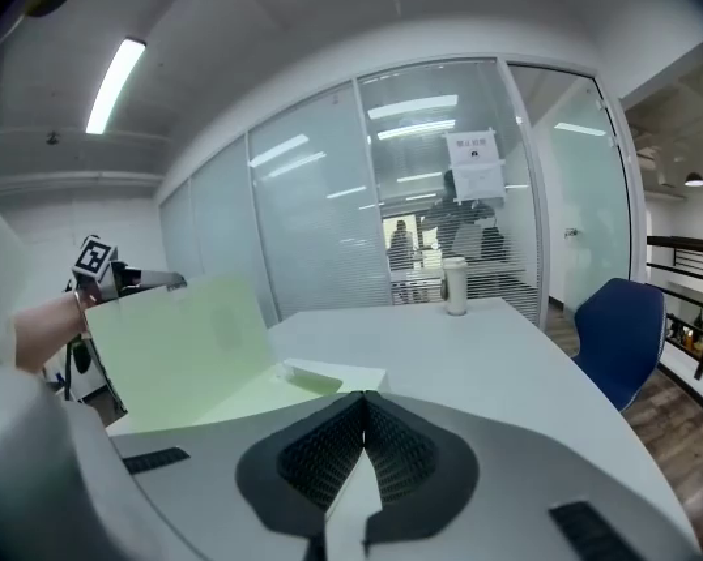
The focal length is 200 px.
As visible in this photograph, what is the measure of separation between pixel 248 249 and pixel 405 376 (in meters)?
1.82

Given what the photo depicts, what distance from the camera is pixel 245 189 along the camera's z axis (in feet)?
5.40

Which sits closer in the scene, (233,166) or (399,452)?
(399,452)

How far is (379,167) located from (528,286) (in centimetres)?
128.0

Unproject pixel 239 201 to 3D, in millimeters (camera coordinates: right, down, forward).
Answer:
(-1055, -755, 1691)

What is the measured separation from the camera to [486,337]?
425 millimetres

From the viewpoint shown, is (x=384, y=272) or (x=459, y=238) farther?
(x=384, y=272)

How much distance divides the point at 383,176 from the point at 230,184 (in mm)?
1489

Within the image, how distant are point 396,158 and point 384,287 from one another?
34.90 inches

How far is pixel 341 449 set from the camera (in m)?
0.08

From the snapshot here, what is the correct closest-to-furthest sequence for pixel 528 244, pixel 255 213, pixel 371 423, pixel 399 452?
1. pixel 399 452
2. pixel 371 423
3. pixel 528 244
4. pixel 255 213

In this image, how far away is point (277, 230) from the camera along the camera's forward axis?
159.7 centimetres

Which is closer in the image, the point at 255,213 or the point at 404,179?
the point at 404,179

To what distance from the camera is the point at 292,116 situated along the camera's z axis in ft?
4.48

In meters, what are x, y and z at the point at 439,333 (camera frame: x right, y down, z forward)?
(0.247, 0.147, 0.509)

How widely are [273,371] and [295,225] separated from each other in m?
1.30

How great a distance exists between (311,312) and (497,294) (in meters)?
1.19

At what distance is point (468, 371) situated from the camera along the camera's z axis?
32.4 cm

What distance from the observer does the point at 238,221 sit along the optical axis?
5.693 feet

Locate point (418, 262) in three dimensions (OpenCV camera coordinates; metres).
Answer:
(0.447, -0.121, 1.269)

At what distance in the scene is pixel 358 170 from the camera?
1.28 meters

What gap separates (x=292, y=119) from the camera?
4.496 ft

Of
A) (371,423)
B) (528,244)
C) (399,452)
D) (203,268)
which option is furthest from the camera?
(203,268)
